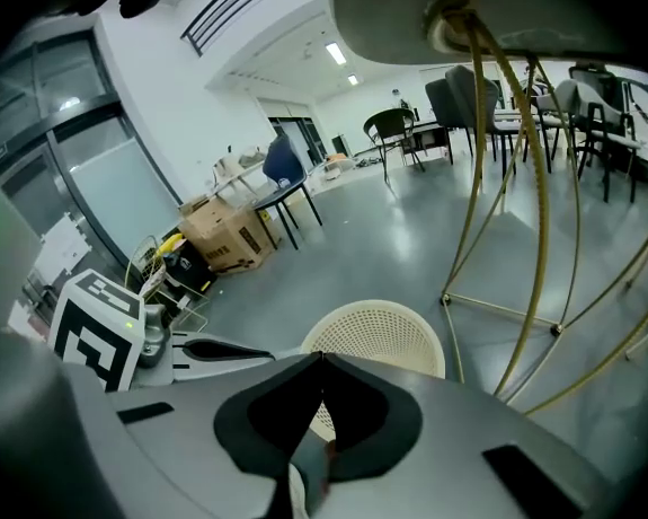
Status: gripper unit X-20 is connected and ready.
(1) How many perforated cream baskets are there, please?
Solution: There is one perforated cream basket.
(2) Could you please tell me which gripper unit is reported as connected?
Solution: The connected gripper unit is X-20.
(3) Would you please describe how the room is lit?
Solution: The room is brightly lit, with lights visible on the ceiling.
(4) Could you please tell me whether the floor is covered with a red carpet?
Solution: No, it isn't.
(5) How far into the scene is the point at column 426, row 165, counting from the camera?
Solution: 182 centimetres
